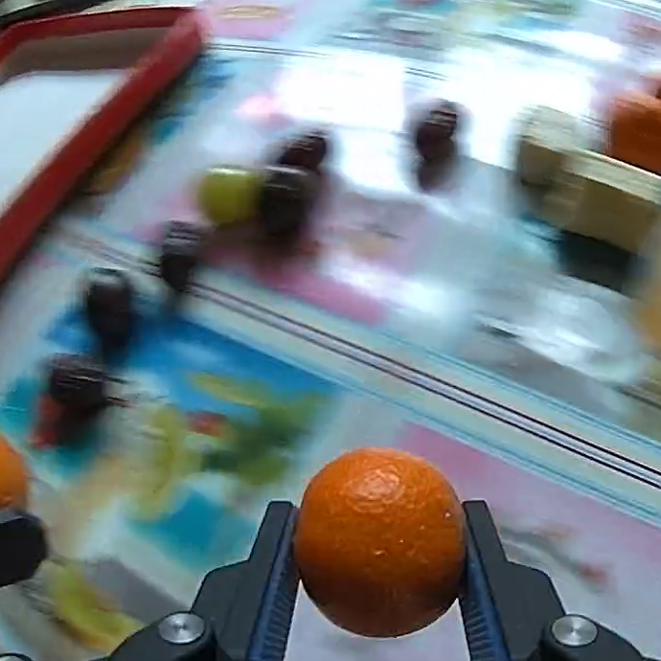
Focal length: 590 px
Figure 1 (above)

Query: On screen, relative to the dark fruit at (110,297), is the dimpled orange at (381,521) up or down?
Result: down
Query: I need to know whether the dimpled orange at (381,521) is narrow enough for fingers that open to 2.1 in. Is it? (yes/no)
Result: yes
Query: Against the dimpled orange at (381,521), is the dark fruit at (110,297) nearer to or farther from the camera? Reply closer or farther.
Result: farther
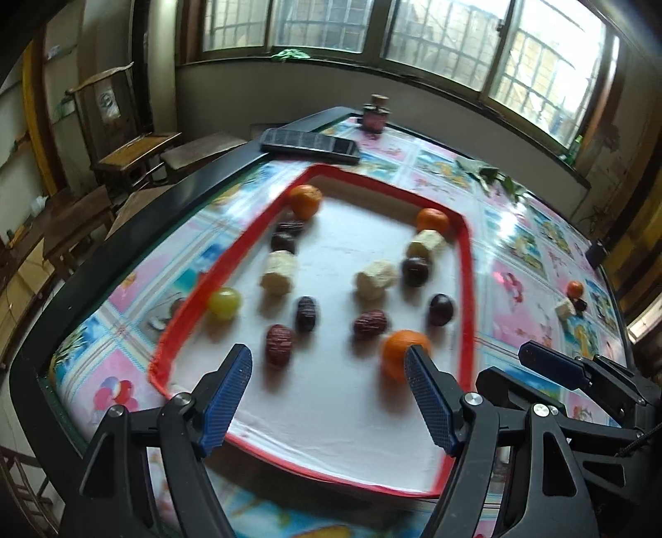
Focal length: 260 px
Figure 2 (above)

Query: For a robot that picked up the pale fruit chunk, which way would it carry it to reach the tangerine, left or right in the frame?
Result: right
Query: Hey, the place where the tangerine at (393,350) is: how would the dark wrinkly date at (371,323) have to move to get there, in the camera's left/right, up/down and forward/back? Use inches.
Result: right: 0.5 in, down: 0.6 in, back: 0.7 in
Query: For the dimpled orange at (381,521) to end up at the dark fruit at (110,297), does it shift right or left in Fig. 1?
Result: left
